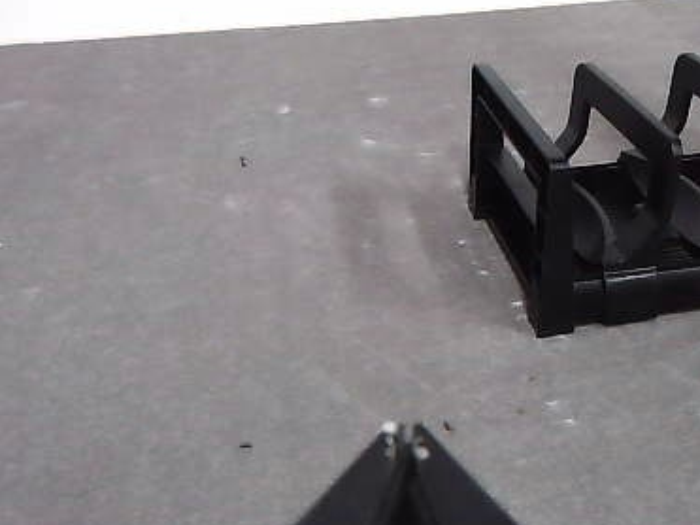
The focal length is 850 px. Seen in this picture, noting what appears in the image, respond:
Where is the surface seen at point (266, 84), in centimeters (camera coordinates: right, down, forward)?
(-5.9, -12.8, 62.3)

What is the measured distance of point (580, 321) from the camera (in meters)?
0.35

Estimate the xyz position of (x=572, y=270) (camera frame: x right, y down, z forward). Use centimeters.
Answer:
(8.9, 0.3, 33.8)

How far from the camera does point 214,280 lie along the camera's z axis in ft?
1.31

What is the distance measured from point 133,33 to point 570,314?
1.749 ft

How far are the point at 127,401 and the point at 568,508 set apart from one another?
16.7cm

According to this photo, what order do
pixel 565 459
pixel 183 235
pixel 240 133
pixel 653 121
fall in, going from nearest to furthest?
pixel 565 459, pixel 653 121, pixel 183 235, pixel 240 133

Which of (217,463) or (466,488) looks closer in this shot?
(466,488)

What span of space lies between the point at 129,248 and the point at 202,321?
8.0cm

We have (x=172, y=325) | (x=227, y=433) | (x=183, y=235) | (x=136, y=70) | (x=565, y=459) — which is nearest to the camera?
(x=565, y=459)

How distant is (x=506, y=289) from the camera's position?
1.242 ft

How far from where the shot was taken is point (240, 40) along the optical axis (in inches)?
28.25

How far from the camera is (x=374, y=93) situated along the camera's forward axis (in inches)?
23.58

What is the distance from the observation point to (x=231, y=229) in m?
0.44

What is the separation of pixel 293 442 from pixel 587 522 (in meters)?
0.10

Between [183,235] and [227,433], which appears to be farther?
[183,235]

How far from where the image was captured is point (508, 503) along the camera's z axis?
27.3 centimetres

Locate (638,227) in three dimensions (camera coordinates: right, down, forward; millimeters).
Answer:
(122, -15, 355)

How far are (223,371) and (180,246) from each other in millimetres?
106

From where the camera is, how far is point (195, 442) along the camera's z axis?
308 mm

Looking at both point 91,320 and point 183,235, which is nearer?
point 91,320

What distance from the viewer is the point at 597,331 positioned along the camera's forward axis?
1.146 ft

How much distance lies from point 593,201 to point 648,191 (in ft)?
0.13
